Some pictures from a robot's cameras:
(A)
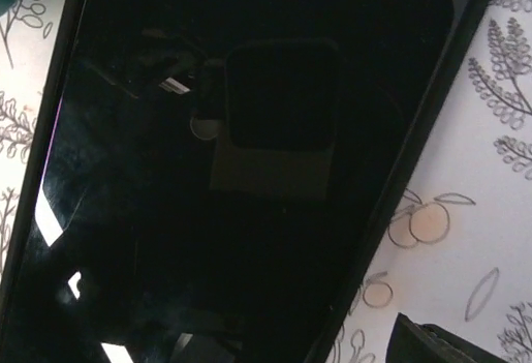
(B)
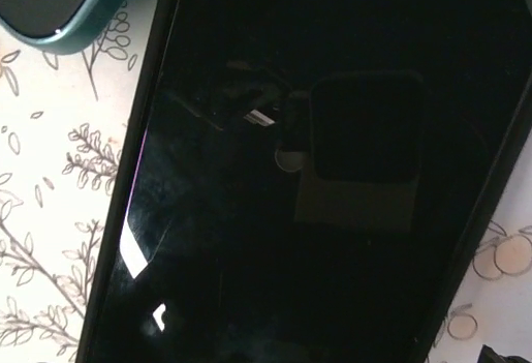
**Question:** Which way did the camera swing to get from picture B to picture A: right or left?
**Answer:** right

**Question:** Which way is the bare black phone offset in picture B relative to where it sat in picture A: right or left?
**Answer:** right

